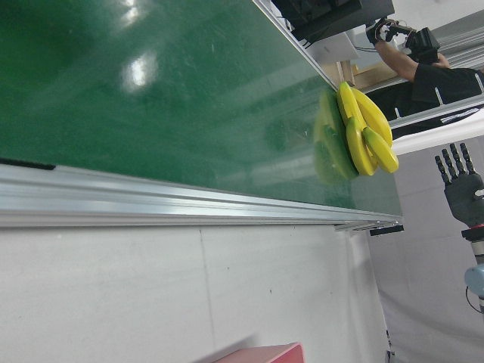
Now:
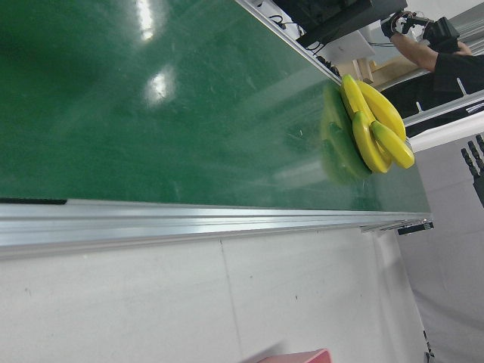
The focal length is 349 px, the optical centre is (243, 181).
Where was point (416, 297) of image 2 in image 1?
[381, 297]
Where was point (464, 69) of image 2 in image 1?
[442, 80]
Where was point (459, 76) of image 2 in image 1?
[437, 87]
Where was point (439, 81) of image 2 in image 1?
[418, 89]
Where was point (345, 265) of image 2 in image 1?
[318, 262]
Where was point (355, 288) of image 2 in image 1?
[327, 285]
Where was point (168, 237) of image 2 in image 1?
[158, 217]
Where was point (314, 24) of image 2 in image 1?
[303, 21]
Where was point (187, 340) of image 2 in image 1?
[160, 329]
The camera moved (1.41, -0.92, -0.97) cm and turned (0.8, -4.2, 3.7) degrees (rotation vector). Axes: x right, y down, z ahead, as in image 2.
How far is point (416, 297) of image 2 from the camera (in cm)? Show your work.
Match in image 1: (381, 297)
Lens distortion: small
With the camera's turn undone = (381, 297) rotated by (-0.8, 4.2, -3.7) degrees = (420, 296)
Shift in x = 420 - 416 = 4 px, too small to triangulate
Depth: about 151.8 cm
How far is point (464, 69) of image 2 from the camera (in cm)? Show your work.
Match in image 1: (442, 80)
Lens distortion: small
With the camera's turn undone = (442, 80) rotated by (-0.8, 4.2, -3.7) degrees = (469, 67)
Shift in x = 469 - 464 = 5 px, too small to triangulate
Depth: about 151.2 cm
